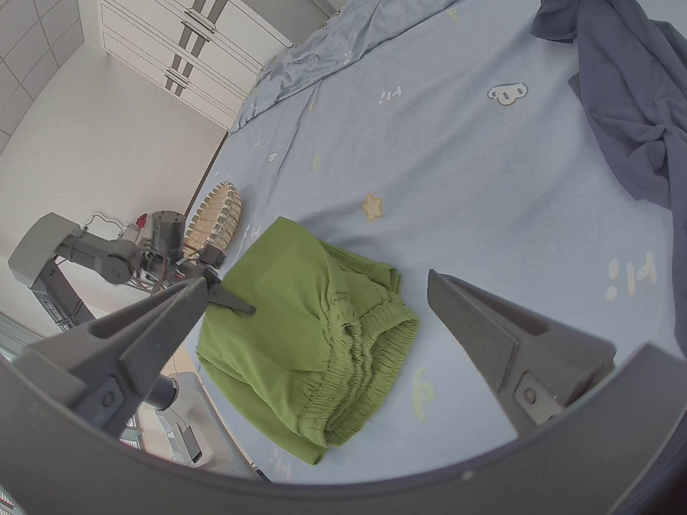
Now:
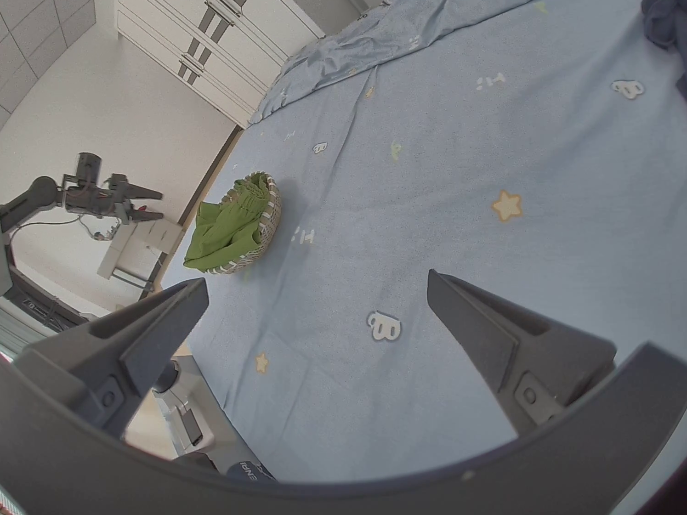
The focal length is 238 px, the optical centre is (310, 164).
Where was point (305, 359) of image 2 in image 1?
hidden
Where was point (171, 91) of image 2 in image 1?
[160, 103]
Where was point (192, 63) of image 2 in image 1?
[177, 76]
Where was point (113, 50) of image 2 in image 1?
[103, 67]
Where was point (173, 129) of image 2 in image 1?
[166, 139]
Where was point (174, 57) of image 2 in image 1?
[160, 72]
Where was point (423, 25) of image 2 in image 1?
[354, 41]
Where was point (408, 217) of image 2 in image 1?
[313, 215]
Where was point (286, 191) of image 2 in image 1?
[246, 196]
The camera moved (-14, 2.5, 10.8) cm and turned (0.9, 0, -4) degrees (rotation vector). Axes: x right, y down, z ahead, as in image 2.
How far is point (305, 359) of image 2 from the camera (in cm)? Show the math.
Match in image 1: hidden, so can't triangulate
Estimated depth ≈ 28.4 cm
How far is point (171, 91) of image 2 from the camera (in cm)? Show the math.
Match in image 1: (160, 103)
Lens distortion: too large to triangulate
Estimated depth ≈ 299.3 cm
